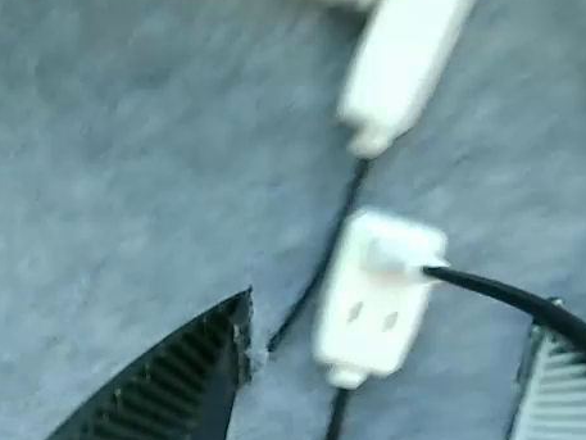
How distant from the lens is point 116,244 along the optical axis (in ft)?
0.817

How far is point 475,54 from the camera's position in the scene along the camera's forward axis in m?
0.195

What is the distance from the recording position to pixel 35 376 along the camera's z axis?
0.271 meters

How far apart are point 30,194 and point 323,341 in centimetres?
14.9

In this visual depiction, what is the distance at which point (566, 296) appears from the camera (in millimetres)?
192

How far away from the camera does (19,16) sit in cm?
25.1

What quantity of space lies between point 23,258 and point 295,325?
13.3 centimetres

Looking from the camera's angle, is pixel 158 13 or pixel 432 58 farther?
pixel 158 13

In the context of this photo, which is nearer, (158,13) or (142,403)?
(142,403)

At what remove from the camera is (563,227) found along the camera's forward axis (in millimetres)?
190

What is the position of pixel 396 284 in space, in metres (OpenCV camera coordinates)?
(0.035, 0.022, 0.194)

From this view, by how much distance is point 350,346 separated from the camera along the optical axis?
0.663 feet

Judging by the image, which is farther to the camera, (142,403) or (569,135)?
(569,135)

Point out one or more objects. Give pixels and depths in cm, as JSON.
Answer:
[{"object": "slotted socket", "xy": [377, 296], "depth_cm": 19.7}]

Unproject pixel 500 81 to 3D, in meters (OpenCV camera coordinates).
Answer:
(0.068, -0.045, 0.193)

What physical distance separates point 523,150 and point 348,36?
0.072 metres

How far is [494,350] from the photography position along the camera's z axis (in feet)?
0.655

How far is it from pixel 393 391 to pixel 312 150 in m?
0.093
